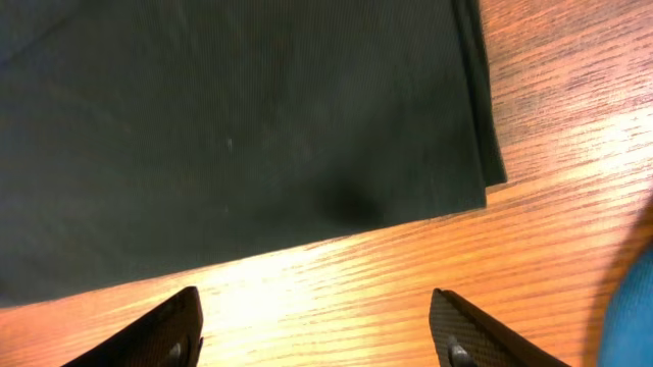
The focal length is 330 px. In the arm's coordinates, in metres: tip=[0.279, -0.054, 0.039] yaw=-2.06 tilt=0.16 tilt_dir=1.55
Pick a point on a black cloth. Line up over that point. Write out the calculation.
Black cloth: pixel (232, 128)
Going straight down, the gripper lands at: (341, 207)
Error right in the picture: about -0.044 m
Error up in the picture: about 0.032 m
Picture right, in the arm's axes = (cos(yaw), sin(yaw)) = (cos(-2.06), sin(-2.06)) = (-0.470, -0.883)
Picture up, in the arm's axes = (-sin(yaw), cos(yaw)) = (0.883, -0.470)
Move = error right * picture right + error up * picture up = -0.044 * (-0.470, -0.883) + 0.032 * (0.883, -0.470) = (0.049, 0.024) m
New position = tip + move = (0.279, -0.054) + (0.049, 0.024) = (0.328, -0.030) m
Length of the move = sqrt(0.049^2 + 0.024^2) = 0.055 m
Lined up to begin with (within 0.02 m)? 0.055 >= 0.02, so no
